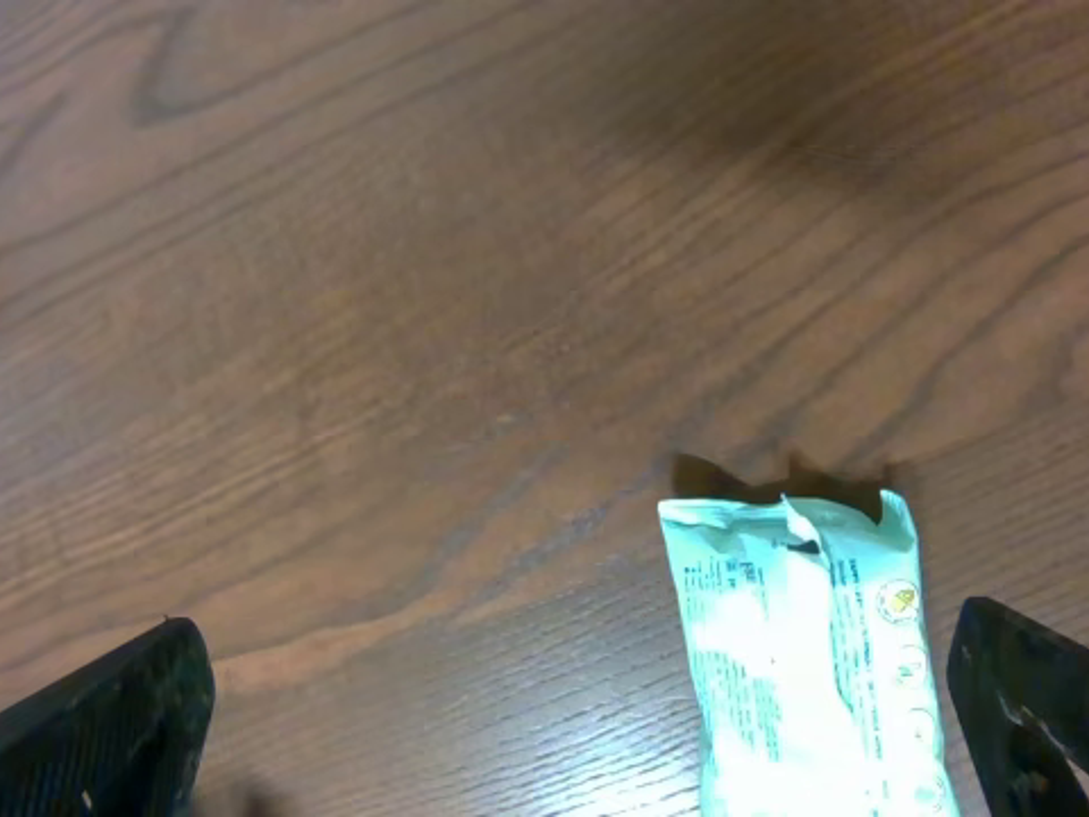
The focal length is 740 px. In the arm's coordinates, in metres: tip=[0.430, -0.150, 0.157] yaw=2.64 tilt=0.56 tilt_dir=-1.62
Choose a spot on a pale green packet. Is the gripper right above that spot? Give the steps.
Pale green packet: pixel (799, 582)
Spot straight below the gripper: (682, 546)
Error right in the picture ~ 0.035 m
Error up in the picture ~ -0.008 m
Picture right, in the arm's axes = (cos(yaw), sin(yaw)) = (cos(2.64), sin(2.64)) = (-0.877, 0.481)
Picture up, in the arm's axes = (-sin(yaw), cos(yaw)) = (-0.481, -0.877)
Move = error right * picture right + error up * picture up = 0.035 * (-0.877, 0.481) + (-0.008) * (-0.481, -0.877) = (-0.027, 0.024) m
New position = tip + move = (0.430, -0.150) + (-0.027, 0.024) = (0.403, -0.126) m
Length of the move = sqrt((-0.027)**2 + 0.024**2) = 0.036 m
Lined up (within 0.02 m)? 0.036 >= 0.02, so no
